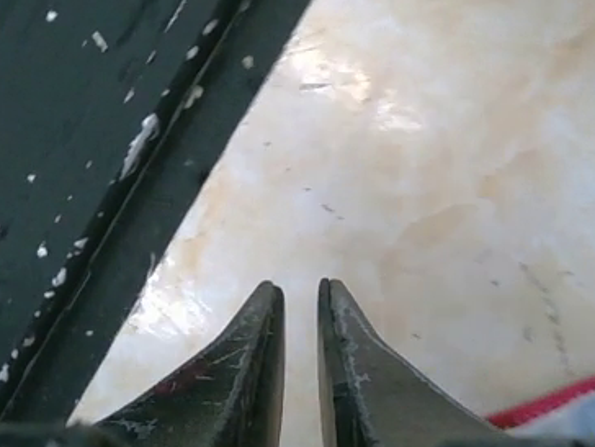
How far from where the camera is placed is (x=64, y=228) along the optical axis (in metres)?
0.19

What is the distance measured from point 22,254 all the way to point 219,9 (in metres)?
0.08

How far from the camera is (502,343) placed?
186mm

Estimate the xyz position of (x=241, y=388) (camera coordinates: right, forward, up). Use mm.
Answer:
(-7, 90, -21)

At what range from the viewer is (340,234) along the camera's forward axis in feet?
0.61

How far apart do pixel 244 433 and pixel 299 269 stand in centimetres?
10.8

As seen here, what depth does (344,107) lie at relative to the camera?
0.600ft

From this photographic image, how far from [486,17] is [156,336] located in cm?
12.0

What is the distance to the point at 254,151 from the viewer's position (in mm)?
185

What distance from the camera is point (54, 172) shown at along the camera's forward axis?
18.5cm

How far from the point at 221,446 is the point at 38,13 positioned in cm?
14.8

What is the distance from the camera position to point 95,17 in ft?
0.60

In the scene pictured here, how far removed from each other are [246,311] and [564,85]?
0.11m

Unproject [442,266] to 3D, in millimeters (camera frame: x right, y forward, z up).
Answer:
(38, 185, -11)

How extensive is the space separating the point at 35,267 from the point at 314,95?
0.09 meters

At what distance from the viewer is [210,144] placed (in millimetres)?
187

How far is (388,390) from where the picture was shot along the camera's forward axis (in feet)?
0.29

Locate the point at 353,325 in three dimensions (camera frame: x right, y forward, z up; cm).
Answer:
(0.9, 11.6, -1.6)
